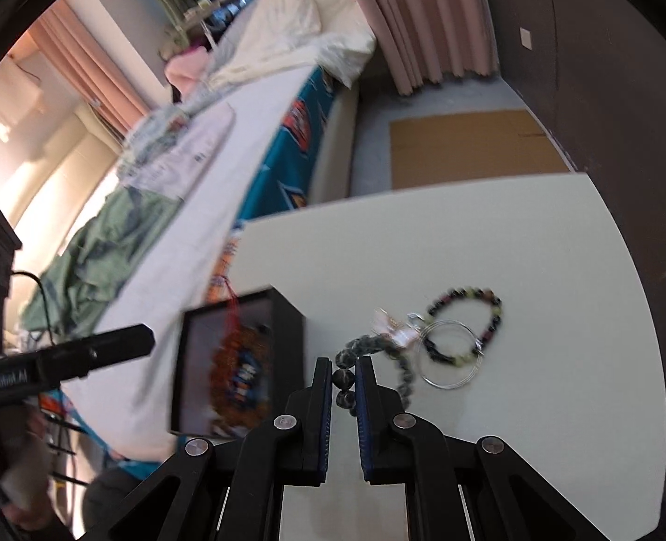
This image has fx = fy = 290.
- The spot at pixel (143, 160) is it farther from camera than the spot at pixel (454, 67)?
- No
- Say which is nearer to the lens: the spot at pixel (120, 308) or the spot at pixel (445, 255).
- I'd say the spot at pixel (445, 255).
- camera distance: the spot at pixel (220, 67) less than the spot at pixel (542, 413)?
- No
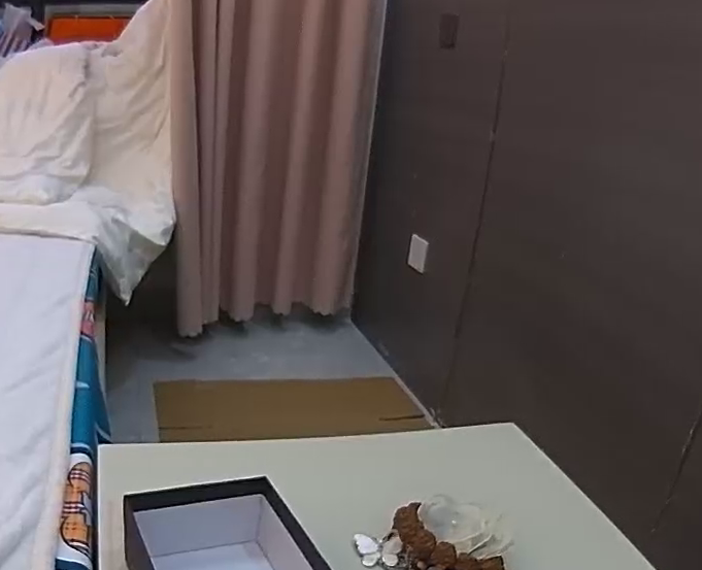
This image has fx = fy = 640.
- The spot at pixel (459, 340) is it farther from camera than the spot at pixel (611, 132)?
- Yes
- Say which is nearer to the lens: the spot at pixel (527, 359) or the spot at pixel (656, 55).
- I'd say the spot at pixel (656, 55).
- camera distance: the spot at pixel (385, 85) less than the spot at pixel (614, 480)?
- No
